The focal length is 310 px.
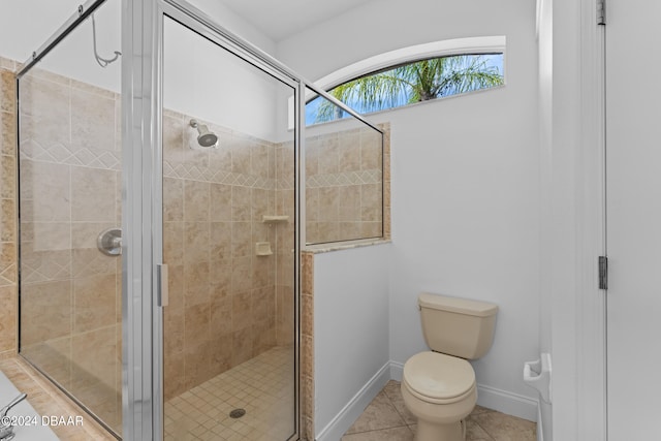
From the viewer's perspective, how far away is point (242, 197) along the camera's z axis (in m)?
1.30

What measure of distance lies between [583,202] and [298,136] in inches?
47.3

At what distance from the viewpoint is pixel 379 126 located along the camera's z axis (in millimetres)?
2352

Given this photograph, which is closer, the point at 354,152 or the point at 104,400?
the point at 104,400

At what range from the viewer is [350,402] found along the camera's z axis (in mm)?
1825

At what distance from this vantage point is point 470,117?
6.66 ft

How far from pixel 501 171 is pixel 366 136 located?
0.90m

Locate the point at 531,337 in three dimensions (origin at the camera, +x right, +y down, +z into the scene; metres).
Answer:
(1.20, 0.70, 1.85)

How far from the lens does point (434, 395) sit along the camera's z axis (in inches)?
56.1

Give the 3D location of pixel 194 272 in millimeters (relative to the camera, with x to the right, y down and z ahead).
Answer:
(-488, 185, 1115)

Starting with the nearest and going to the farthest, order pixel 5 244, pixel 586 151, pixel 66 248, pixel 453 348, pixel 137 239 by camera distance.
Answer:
pixel 586 151 → pixel 137 239 → pixel 66 248 → pixel 5 244 → pixel 453 348

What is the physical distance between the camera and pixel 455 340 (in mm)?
1887

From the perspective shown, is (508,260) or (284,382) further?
(508,260)

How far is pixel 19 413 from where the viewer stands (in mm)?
1137

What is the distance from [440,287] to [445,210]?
53cm

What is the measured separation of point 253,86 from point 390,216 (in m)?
1.38

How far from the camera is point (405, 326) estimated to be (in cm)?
227

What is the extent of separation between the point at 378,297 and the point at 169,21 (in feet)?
6.20

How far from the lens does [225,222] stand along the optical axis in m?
1.23

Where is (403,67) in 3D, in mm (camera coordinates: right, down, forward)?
(585, -1229, 2496)

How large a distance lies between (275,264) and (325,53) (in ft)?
6.83

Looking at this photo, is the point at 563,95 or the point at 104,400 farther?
the point at 104,400

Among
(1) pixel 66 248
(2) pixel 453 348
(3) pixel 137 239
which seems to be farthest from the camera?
(2) pixel 453 348
